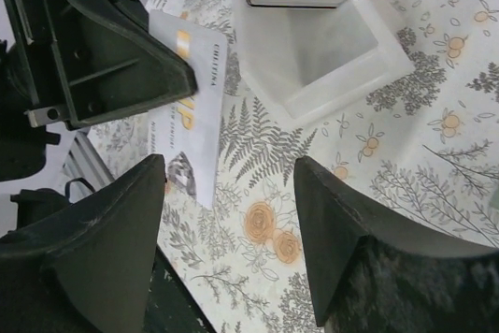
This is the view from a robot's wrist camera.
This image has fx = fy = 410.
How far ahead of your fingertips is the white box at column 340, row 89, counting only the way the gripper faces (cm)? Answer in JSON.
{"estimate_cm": 13.7}

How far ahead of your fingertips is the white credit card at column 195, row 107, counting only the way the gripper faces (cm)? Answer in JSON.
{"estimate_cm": 3.8}

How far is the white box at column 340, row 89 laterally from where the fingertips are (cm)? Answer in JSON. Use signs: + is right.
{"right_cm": 8.6}

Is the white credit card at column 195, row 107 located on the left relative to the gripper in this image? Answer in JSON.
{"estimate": true}

